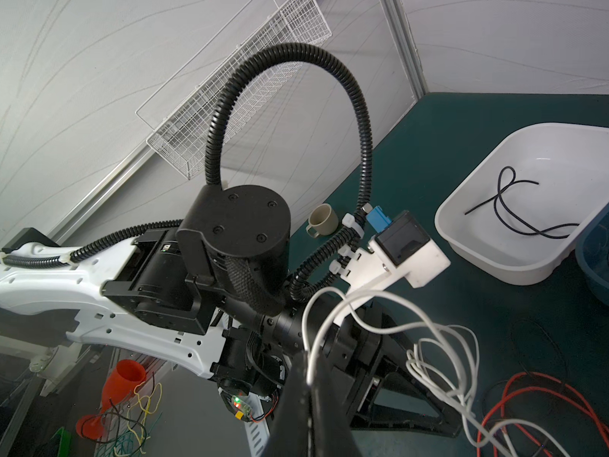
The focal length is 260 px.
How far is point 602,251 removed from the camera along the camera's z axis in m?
0.31

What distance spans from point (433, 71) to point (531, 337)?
673 millimetres

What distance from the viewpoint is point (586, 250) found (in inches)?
11.54

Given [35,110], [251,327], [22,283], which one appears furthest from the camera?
[35,110]

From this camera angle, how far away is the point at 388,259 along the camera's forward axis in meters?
0.18

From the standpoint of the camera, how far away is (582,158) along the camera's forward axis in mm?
380

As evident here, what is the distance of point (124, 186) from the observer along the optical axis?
22.03 inches

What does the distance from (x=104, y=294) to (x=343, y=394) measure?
217 millimetres

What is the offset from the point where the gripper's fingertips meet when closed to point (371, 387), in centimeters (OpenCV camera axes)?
(4.7, 5.8, 8.8)

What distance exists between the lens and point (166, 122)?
0.52 meters

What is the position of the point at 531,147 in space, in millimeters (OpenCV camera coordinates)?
(386, -130, 423)

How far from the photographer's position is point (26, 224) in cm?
52.1

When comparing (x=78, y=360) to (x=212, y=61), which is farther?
(x=78, y=360)

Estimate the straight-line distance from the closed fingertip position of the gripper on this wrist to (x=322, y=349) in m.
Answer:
0.10

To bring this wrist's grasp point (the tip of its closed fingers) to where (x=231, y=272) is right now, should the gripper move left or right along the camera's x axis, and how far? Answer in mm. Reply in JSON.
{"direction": "left", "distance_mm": 47}

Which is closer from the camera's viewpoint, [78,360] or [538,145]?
[538,145]

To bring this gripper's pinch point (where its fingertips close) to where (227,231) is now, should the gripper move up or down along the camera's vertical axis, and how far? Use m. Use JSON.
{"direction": "up", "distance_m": 0.046}

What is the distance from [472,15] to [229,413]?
0.92 metres

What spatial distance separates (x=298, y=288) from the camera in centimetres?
20.6

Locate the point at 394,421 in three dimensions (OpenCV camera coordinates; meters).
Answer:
(0.065, 0.129, 0.186)

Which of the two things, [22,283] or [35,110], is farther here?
[35,110]

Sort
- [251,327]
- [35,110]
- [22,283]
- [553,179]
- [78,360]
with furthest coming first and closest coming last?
[78,360], [35,110], [553,179], [22,283], [251,327]

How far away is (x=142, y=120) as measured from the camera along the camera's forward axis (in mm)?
525

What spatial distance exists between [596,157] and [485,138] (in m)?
0.20

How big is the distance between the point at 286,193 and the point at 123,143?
0.39 m

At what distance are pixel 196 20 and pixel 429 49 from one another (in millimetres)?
579

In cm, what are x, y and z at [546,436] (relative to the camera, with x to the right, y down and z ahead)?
(25.4, 20.5, 27.0)
